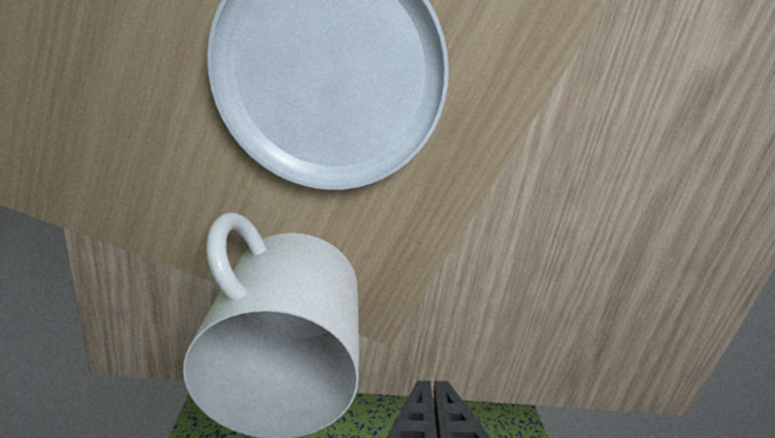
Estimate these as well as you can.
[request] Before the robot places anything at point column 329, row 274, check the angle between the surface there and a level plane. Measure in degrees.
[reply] 88
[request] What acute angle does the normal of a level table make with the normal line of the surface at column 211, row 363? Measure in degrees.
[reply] 89
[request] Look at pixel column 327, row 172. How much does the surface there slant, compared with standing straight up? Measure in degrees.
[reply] 58
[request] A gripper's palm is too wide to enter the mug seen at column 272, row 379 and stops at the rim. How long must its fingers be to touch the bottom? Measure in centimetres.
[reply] 8.7
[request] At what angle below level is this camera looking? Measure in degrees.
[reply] 65
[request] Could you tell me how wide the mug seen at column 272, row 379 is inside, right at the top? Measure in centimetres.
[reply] 9.4
